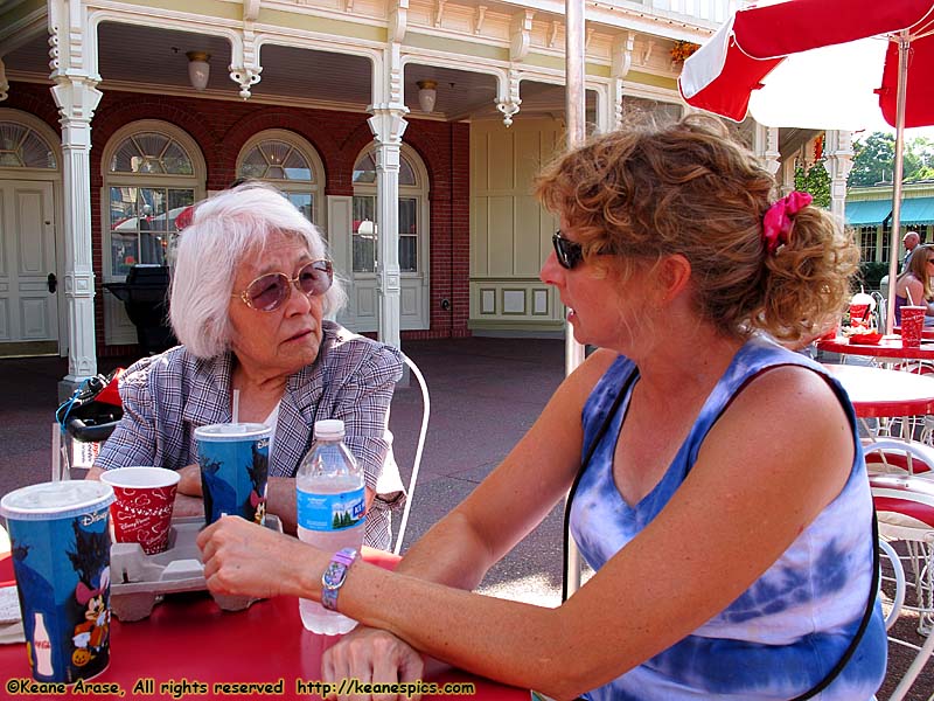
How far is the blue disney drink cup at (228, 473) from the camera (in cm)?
139.3
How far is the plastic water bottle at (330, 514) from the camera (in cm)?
136.1
